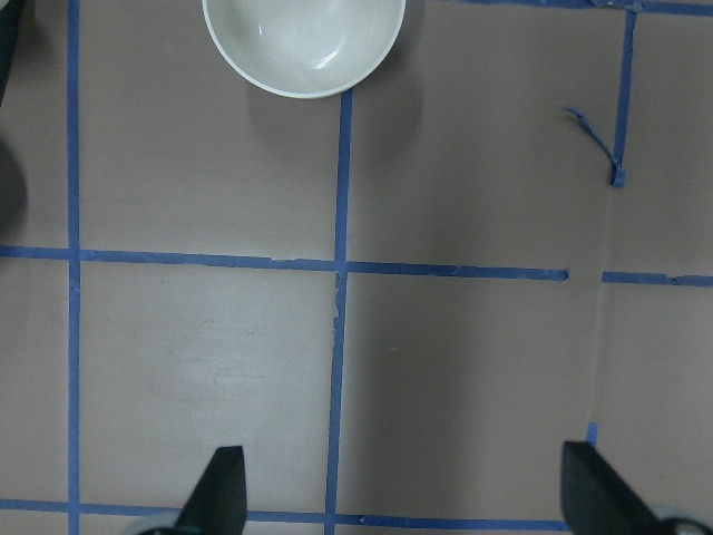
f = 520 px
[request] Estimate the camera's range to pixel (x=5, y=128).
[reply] approximately 45.3 cm
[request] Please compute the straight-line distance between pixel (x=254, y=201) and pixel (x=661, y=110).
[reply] approximately 37.0 cm
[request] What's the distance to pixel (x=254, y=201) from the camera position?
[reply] approximately 46.2 cm
